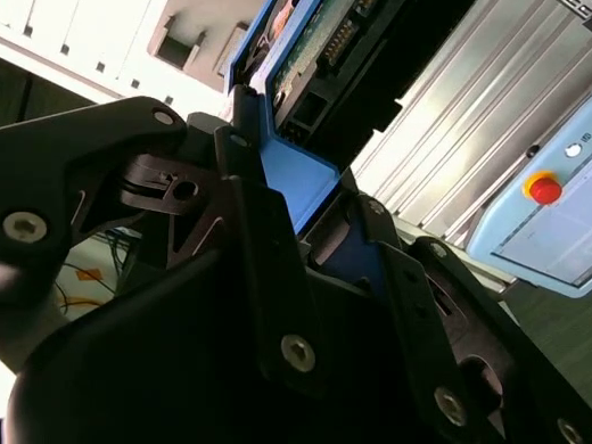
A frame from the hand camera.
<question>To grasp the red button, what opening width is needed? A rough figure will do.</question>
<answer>3cm</answer>
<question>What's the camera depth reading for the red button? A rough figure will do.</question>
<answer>48cm</answer>
